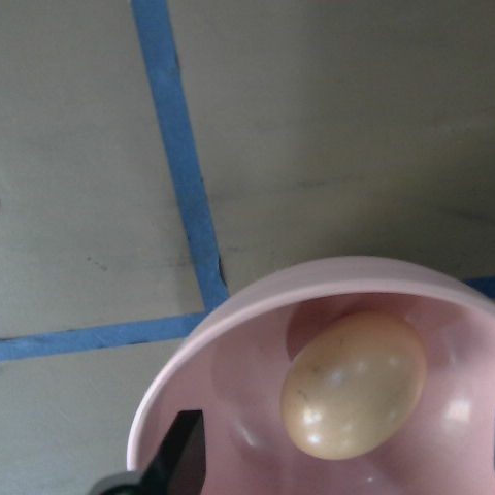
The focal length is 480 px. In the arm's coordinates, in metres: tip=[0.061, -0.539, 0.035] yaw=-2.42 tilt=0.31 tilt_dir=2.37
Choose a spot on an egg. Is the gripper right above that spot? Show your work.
Egg: at (354, 382)
Spot straight below the gripper: (345, 409)
Offset right in the image ≈ 0.003 m
Offset up in the image ≈ 0.009 m
Image right, in the arm's axes = (cos(yaw), sin(yaw)) = (cos(-2.42), sin(-2.42)) = (-0.751, -0.661)
Image up, in the arm's axes = (-sin(yaw), cos(yaw)) = (0.661, -0.751)
Move = offset right · image right + offset up · image up = 0.003 · (-0.751, -0.661) + 0.009 · (0.661, -0.751) = (0.004, -0.009) m
Goal = tip + move = (0.061, -0.539) + (0.004, -0.009) = (0.065, -0.548) m
Distance to move = √(0.004² + (-0.009)²) = 0.010 m
Lined up (within 0.02 m)? 0.010 < 0.02, so yes
